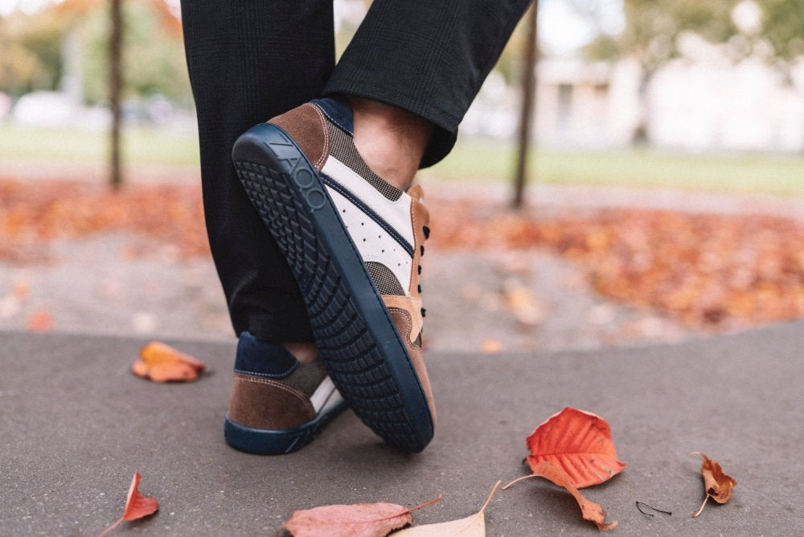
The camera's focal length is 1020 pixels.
A grasp on the brown and blue sneaker at (348, 260) requires a jaw opening of about 10 cm.
The real-world length of the brown and blue sneaker at (348, 260) comes to approximately 27 cm.
